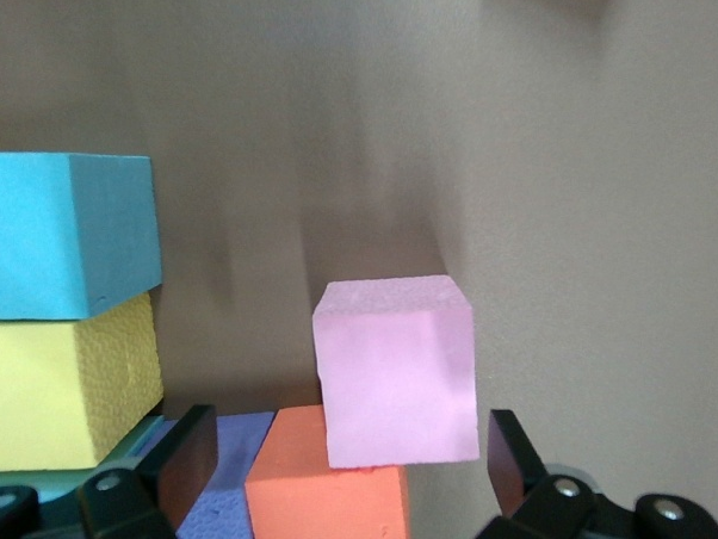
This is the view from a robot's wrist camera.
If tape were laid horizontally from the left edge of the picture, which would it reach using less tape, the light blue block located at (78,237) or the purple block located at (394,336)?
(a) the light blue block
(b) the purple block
a
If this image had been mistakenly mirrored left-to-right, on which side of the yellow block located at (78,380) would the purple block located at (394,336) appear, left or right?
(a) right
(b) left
b
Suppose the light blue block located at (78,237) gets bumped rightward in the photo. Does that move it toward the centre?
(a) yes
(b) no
a
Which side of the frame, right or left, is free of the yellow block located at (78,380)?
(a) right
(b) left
a
